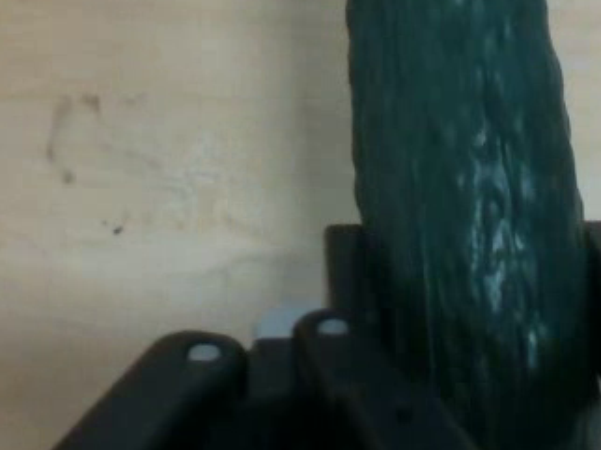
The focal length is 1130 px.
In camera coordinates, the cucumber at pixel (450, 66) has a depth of 16.8 centimeters.
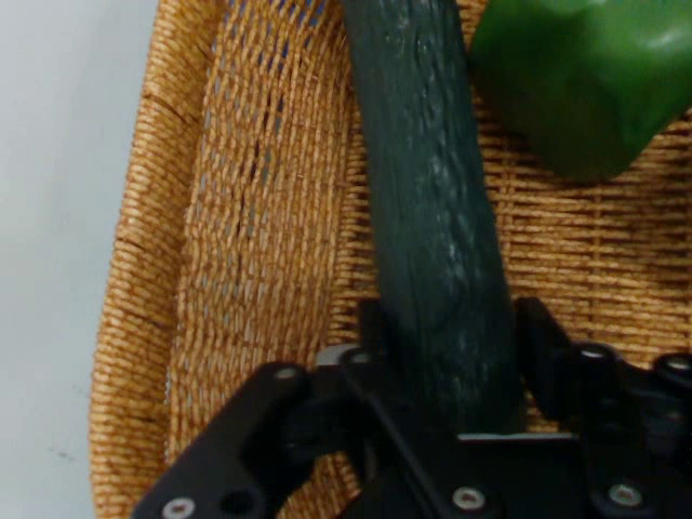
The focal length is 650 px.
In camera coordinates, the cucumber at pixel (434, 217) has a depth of 17.1 centimeters.
